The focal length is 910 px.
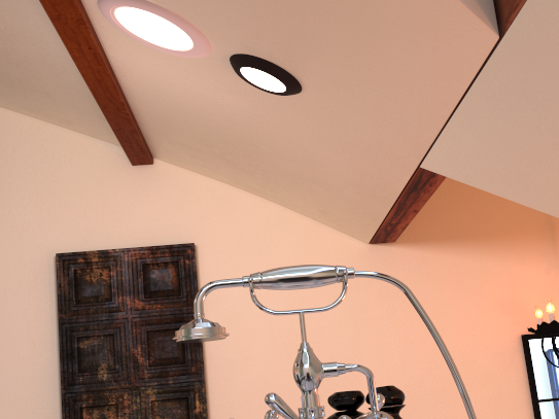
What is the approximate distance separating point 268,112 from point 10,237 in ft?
6.02

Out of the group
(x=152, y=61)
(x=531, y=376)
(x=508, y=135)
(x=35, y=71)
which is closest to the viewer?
(x=508, y=135)

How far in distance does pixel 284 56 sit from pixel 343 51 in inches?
10.2

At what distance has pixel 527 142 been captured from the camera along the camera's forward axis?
2.19 metres

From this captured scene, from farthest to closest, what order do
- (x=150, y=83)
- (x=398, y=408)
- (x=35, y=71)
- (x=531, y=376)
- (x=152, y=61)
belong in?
(x=531, y=376) > (x=35, y=71) > (x=150, y=83) > (x=152, y=61) > (x=398, y=408)

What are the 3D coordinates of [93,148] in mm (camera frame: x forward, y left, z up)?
(4552, 911, 298)

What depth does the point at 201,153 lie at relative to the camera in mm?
4115

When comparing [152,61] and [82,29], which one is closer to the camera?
[82,29]

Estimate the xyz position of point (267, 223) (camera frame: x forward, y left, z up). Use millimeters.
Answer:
(4464, 59, -70)

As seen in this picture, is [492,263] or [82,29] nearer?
[82,29]

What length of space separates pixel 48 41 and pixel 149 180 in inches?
51.0

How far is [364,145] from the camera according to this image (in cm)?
303

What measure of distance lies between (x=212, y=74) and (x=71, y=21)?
467mm

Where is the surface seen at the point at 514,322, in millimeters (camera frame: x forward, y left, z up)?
(4363, -1140, -550)

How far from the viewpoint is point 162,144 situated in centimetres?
421

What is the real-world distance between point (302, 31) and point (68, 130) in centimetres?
246

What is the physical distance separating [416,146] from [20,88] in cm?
206

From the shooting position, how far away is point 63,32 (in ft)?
9.61

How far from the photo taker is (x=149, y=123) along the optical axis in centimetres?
392

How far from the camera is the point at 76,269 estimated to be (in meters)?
4.33

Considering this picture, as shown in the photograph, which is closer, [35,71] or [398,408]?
[398,408]

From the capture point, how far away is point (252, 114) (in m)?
3.25

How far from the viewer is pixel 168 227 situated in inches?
175
